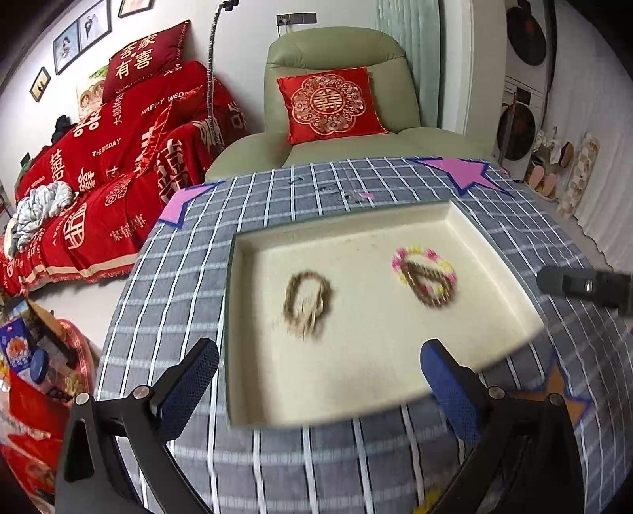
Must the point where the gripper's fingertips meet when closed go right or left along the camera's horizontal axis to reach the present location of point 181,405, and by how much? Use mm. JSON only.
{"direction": "left", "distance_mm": 50}

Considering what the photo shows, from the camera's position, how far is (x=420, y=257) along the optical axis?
10.38 inches

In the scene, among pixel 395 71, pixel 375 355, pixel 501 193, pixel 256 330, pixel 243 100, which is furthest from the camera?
pixel 243 100

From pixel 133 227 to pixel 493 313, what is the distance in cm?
121.9

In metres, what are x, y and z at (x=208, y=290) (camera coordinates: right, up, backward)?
(-0.128, -0.022, -0.260)

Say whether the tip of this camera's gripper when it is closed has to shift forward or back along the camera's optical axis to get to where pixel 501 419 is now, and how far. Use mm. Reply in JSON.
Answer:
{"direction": "back", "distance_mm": 81}

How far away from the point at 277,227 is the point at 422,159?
0.385m

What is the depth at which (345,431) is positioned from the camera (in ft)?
0.508

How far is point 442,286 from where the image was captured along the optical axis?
8.98 inches

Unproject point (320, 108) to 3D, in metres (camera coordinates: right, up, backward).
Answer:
(0.004, 0.665, -0.843)

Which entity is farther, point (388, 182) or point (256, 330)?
point (388, 182)

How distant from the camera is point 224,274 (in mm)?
274

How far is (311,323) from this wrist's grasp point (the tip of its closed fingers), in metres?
0.081

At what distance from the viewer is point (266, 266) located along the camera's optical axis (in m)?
0.275

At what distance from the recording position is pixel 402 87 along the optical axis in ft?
2.991

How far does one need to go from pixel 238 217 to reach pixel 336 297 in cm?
21.2

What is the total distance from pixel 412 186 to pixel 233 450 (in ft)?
1.422

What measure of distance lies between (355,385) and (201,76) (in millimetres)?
1612

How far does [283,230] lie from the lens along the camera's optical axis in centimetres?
27.9

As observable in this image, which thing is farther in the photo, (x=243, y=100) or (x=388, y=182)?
(x=243, y=100)

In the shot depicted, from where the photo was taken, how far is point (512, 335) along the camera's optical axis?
0.186 metres

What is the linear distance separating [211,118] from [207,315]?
0.850 metres

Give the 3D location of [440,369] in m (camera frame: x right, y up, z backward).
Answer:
(0.050, -0.041, -0.086)

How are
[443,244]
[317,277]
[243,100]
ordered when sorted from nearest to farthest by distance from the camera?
[317,277], [443,244], [243,100]

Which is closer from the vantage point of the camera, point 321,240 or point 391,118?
point 321,240

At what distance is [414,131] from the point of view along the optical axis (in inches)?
35.90

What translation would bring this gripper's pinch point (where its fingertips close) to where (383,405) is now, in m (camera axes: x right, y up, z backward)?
(0.050, -0.071, -0.035)
